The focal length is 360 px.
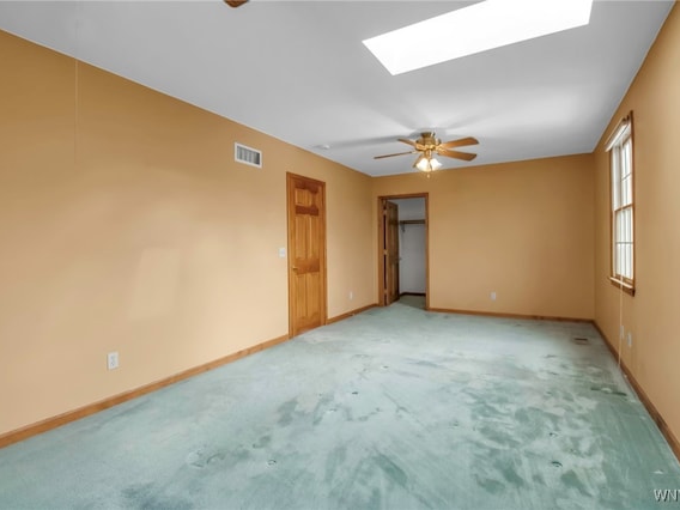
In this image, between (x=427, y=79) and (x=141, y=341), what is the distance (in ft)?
10.2

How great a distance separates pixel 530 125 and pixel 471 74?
162 centimetres

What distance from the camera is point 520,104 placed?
134 inches

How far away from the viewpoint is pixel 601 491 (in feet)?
5.70

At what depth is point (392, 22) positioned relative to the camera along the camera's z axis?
2147 millimetres

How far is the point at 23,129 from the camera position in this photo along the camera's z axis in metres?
2.31

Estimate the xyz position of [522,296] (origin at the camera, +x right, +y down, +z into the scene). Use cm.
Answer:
(290, 66, 576)

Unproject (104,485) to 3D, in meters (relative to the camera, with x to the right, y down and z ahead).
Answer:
(-1.19, 1.17, 1.86)

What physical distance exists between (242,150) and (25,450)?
3.06m

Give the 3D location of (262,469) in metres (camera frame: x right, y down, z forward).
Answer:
(-0.41, 1.15, 1.95)

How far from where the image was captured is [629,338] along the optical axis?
3156 millimetres

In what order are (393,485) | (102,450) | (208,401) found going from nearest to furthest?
(393,485) → (102,450) → (208,401)

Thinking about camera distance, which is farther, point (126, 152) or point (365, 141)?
point (365, 141)

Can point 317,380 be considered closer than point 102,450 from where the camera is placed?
No

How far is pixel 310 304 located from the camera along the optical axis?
513 cm

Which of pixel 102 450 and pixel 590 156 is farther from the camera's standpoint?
pixel 590 156

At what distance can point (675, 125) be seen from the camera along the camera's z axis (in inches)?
80.7

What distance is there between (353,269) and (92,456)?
4546mm

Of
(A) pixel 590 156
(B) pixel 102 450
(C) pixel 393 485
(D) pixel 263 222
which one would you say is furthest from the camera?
(A) pixel 590 156

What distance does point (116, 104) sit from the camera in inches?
111

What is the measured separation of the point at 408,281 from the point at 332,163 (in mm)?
4118

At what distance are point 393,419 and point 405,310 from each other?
412cm

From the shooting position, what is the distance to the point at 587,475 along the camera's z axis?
1.85 metres
